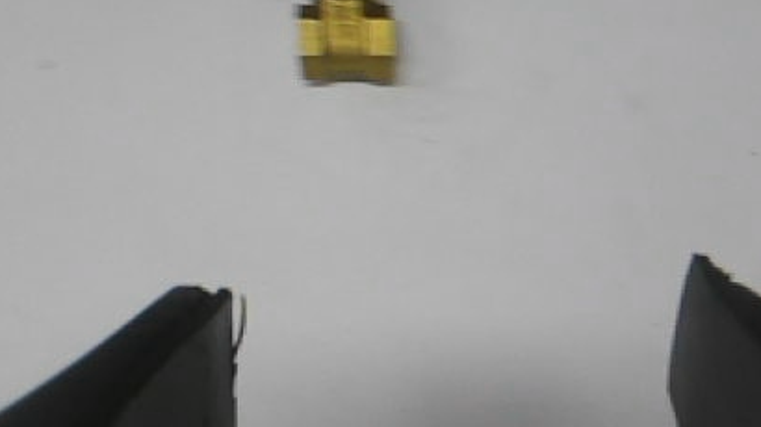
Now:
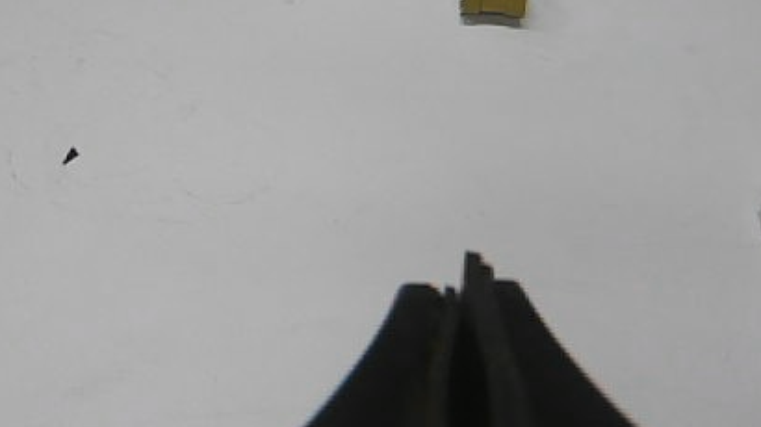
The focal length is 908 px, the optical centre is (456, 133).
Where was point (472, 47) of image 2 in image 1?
[319, 133]
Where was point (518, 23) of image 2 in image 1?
[386, 81]
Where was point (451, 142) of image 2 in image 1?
[286, 319]
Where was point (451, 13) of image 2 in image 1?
[287, 66]
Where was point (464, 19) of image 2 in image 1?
[308, 82]
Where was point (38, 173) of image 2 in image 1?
out of view
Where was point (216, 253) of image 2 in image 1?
out of view
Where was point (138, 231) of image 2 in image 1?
out of view
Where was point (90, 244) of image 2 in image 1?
out of view
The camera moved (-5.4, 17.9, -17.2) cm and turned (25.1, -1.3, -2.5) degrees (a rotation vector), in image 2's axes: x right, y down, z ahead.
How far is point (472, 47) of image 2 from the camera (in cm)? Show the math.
Match in image 1: (319, 133)
Lens distortion: small
Without the rotation = (319, 133) rotated by (-25.1, 1.3, 2.5) degrees = (318, 551)
Shift in y = 551 - 47 = 504 px
Pixels from centre = 551 - 133 = 418 px
Depth = (focal length * move down - pixels from centre * move ahead) / shift = (908 * 17.9 - 418 * (-17.2)) / 504 = (16253.2 - (-7189.6)) / 504 = 23442.8 / 504 = 46.5 cm
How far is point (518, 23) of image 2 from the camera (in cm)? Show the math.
Match in image 1: (386, 81)
Lens distortion: small
Without the rotation = (386, 81) rotated by (-25.1, 1.3, 2.5) degrees = (396, 493)
Shift in y = 493 - 23 = 470 px
Pixels from centre = 493 - 133 = 360 px
Depth = (focal length * move down - pixels from centre * move ahead) / shift = (908 * 17.9 - 360 * (-17.2)) / 470 = (16253.2 - (-6192)) / 470 = 22445.2 / 470 = 47.8 cm
